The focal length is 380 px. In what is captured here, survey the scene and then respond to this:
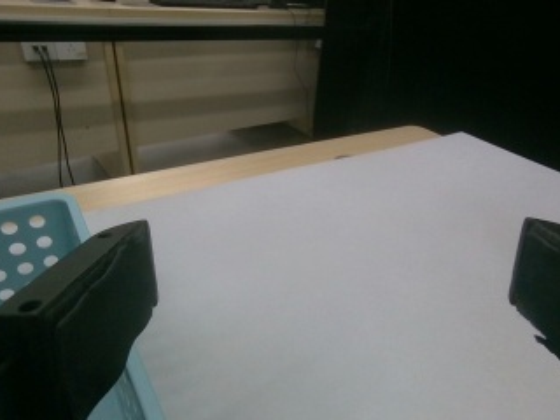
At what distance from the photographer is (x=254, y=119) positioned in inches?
69.81

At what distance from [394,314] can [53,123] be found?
1369mm

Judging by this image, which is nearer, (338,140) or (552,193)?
(552,193)

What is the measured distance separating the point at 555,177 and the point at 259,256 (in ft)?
1.532

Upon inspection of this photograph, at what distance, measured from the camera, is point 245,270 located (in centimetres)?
32.6

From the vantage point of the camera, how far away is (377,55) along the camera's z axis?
143.3cm

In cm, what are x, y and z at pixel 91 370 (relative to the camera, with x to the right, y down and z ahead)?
(-3.2, 2.8, 6.6)

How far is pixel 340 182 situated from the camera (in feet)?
1.550

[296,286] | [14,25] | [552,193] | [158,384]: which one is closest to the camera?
[158,384]

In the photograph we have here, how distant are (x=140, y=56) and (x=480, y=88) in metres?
1.124

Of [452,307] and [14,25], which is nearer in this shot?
[452,307]

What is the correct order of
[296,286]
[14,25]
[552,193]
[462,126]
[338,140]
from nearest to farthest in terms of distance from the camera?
[296,286] → [552,193] → [338,140] → [14,25] → [462,126]

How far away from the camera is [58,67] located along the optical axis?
1233mm

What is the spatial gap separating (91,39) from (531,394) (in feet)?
3.525

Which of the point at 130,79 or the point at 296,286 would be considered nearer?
the point at 296,286

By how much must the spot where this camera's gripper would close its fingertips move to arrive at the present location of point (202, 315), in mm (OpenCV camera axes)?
(-71, 70, 168)

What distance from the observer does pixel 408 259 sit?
354 millimetres

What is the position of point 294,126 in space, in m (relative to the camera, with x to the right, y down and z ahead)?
(0.095, -0.526, 2.407)

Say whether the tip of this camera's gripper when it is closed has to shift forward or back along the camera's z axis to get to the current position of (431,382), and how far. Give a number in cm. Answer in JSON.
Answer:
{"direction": "forward", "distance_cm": 13.3}

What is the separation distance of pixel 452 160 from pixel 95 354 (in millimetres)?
577

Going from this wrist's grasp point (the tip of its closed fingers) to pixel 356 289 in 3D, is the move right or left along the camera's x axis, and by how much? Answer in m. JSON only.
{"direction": "right", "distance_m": 0.050}

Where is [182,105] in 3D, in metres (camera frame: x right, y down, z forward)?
(-0.390, -0.419, 1.542)

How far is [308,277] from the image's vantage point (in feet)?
1.064

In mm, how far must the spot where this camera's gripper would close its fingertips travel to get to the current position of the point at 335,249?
251

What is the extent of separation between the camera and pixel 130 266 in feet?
0.267

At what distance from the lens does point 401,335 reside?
27.8 cm

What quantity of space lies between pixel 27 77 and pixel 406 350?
4.508 ft
